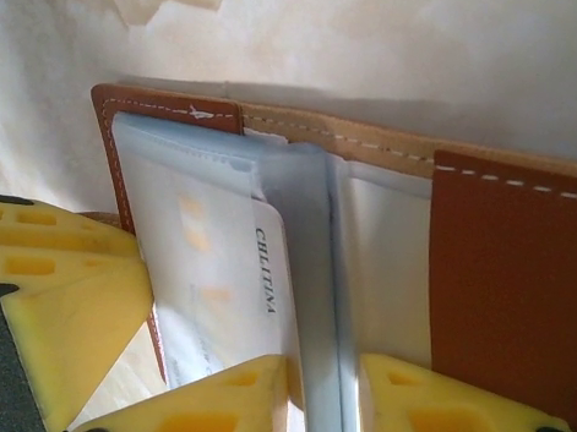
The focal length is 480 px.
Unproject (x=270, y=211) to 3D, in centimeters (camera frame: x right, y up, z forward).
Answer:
(-0.3, 0.1, 7.9)

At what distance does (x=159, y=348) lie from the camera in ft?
0.505

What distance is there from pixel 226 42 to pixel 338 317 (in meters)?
0.057

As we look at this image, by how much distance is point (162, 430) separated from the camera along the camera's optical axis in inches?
2.73

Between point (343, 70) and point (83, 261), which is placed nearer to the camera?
point (343, 70)

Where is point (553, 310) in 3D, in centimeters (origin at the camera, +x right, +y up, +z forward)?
(3.5, -1.2, 6.1)

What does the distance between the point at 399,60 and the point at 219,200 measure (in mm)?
41

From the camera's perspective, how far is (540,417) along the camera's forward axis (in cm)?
6.4

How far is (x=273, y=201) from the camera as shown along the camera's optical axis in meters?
0.080

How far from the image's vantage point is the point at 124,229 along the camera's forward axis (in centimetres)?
14.6

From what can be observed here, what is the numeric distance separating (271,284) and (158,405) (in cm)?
2.6

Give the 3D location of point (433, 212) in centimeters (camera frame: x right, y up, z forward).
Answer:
(2.1, 0.1, 7.0)

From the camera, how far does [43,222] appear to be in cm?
13.9

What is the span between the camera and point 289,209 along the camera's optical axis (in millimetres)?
81

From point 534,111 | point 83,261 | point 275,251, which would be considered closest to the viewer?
point 534,111

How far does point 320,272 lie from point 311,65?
0.036 metres

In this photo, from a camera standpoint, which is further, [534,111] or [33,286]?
[33,286]

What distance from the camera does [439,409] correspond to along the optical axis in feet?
0.230

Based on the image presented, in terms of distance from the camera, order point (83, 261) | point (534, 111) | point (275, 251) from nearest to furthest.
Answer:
point (534, 111) → point (275, 251) → point (83, 261)

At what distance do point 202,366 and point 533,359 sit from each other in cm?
8.2

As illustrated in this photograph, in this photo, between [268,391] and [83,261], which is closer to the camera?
[268,391]

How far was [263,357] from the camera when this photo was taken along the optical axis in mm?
88

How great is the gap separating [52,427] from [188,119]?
7.2 cm
